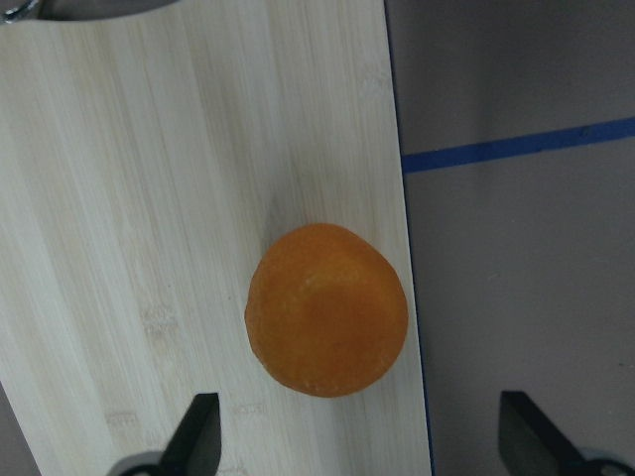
<question>Shift the hand to face the orange: how much over and up or down?</question>
<answer>Translate 0.010 m to the left and 0.027 m up.</answer>
<question>How far must the end effector move forward until its tips are level with the orange?</question>
<answer>Close to 0.026 m.</answer>
